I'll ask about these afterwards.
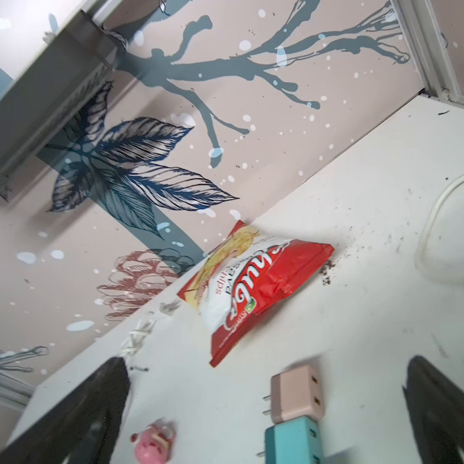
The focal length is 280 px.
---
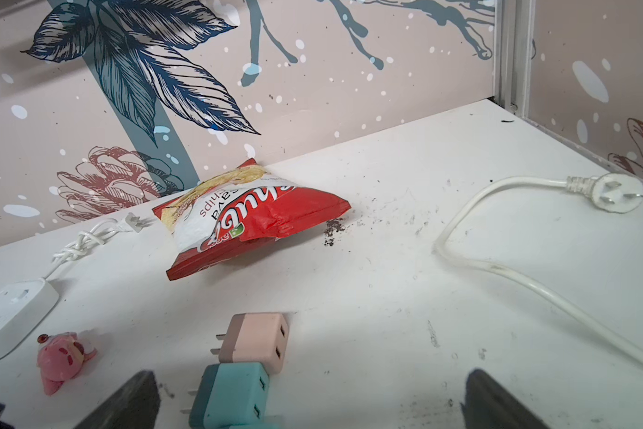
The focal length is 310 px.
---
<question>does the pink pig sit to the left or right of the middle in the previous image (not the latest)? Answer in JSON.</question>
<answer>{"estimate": "left"}</answer>
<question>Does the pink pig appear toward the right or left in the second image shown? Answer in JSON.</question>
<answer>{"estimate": "left"}</answer>
